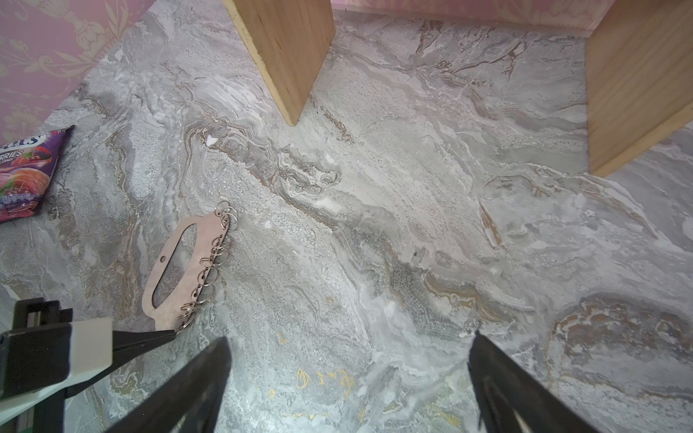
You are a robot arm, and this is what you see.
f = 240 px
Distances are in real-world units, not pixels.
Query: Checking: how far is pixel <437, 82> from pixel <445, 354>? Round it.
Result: 33 cm or so.
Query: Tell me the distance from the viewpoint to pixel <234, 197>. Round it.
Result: Looks like 34 cm.
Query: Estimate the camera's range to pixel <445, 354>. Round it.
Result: Its depth is about 23 cm.
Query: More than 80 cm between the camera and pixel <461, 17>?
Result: no
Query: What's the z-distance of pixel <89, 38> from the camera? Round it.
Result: 54 cm, roughly.
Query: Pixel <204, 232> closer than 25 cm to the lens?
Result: no
